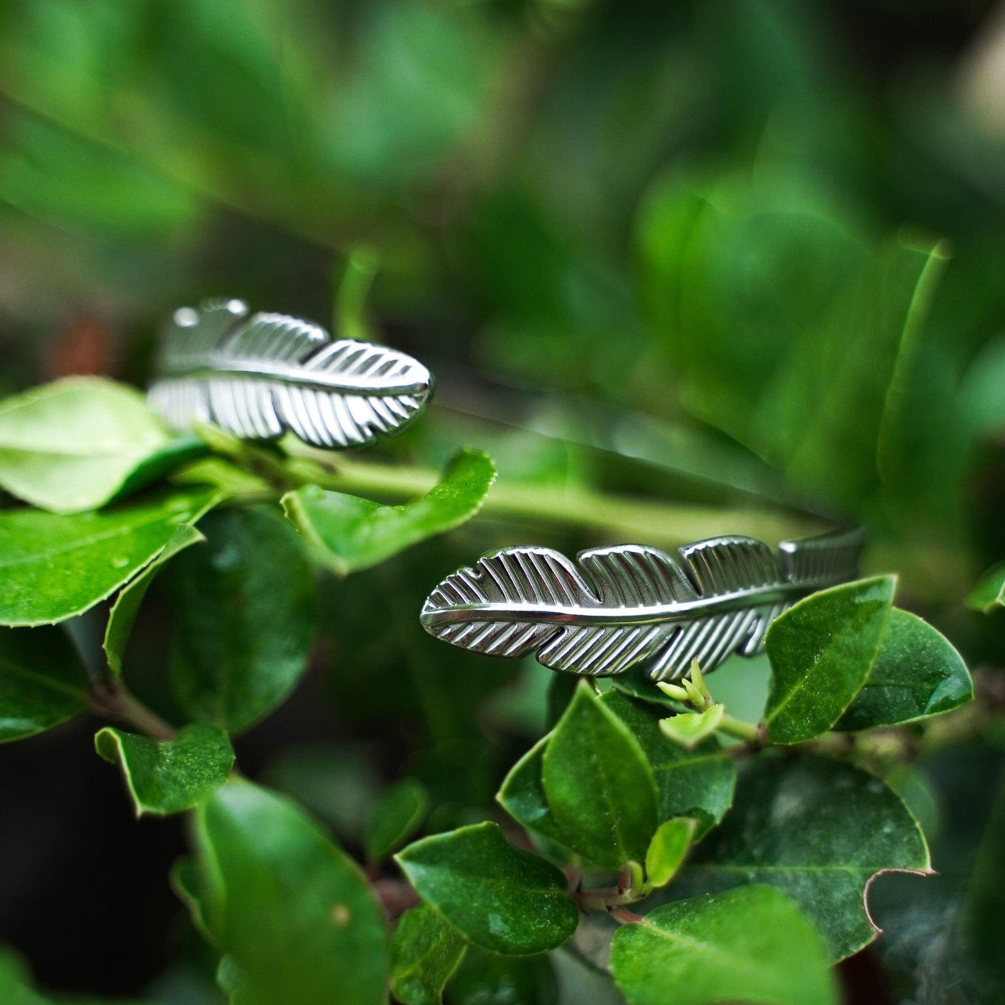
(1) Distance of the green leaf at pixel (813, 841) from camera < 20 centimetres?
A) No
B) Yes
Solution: B)
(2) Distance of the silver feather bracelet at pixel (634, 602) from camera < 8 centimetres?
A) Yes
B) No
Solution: B)
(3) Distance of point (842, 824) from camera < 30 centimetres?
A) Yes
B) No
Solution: A)
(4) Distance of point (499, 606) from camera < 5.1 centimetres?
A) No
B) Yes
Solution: A)
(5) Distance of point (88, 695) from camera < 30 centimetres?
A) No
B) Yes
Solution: B)
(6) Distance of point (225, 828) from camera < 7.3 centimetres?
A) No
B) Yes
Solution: A)
